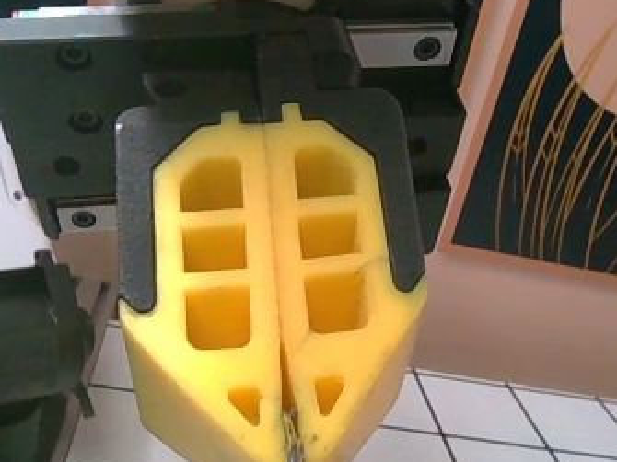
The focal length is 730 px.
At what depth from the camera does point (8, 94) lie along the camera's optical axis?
142mm

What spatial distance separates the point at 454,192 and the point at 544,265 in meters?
0.13

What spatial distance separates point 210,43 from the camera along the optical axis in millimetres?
143

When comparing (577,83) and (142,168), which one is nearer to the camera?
(142,168)

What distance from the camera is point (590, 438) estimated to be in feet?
2.20

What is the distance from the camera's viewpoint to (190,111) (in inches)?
5.28

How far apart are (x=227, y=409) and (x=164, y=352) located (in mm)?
13

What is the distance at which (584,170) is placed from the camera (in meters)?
0.75

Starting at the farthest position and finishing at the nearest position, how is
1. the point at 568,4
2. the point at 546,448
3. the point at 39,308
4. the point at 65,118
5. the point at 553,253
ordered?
the point at 553,253 → the point at 568,4 → the point at 546,448 → the point at 39,308 → the point at 65,118

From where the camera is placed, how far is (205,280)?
0.385 ft

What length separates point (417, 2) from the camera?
161 millimetres

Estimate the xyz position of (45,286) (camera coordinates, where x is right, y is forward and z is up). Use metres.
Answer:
(-0.142, 0.387, -0.030)

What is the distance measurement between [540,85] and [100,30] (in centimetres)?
64.0

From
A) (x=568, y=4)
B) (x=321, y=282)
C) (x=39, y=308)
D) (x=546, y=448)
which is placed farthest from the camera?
(x=568, y=4)

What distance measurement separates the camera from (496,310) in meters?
0.79

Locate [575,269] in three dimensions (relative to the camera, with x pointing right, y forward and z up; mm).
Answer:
(284, 784, -42)

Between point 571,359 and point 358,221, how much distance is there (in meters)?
0.76

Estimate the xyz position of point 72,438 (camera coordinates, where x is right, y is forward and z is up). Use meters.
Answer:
(-0.166, 0.501, -0.147)

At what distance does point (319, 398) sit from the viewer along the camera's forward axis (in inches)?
4.46

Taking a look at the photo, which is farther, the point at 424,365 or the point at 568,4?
the point at 424,365

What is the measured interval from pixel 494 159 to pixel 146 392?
65.7cm

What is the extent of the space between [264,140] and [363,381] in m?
0.05

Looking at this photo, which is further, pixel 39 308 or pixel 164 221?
pixel 39 308
